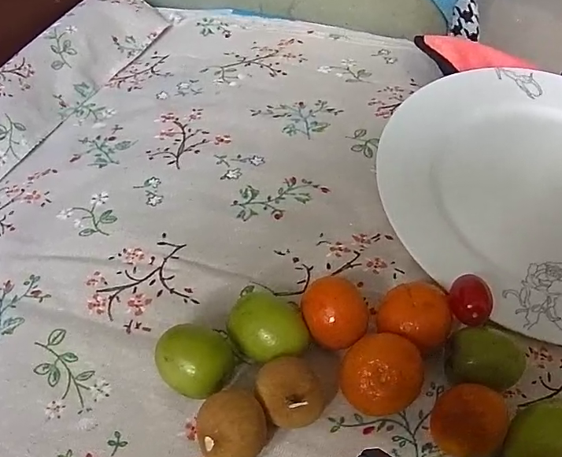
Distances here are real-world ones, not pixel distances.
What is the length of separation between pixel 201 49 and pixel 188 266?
240 millimetres

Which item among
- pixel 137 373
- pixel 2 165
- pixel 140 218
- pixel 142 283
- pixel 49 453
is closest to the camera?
pixel 49 453

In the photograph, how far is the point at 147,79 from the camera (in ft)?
1.44

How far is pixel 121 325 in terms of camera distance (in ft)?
0.89

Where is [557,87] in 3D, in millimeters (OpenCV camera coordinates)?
(192, -101, 365)

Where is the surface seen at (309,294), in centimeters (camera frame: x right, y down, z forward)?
(1.2, 2.8, 25.1)

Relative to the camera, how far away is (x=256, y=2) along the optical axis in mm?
500

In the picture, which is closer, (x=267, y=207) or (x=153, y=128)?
(x=267, y=207)

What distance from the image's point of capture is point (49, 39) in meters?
0.41

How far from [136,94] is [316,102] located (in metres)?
0.13

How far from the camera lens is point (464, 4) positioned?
0.55 meters

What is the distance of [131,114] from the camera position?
1.299 ft

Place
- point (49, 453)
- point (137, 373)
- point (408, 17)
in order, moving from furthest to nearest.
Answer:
point (408, 17) → point (137, 373) → point (49, 453)

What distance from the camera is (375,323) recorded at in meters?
0.27

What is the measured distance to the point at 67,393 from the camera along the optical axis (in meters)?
0.24

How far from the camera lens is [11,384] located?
0.24m

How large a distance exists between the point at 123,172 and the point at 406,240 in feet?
0.56

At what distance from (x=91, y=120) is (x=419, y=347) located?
0.914 ft

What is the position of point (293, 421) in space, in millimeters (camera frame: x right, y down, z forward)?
(6, 75, 221)

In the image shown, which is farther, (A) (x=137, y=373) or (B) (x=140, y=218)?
(B) (x=140, y=218)

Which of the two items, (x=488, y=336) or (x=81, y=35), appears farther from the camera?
(x=81, y=35)

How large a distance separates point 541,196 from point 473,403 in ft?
0.52

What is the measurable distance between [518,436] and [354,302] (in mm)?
89
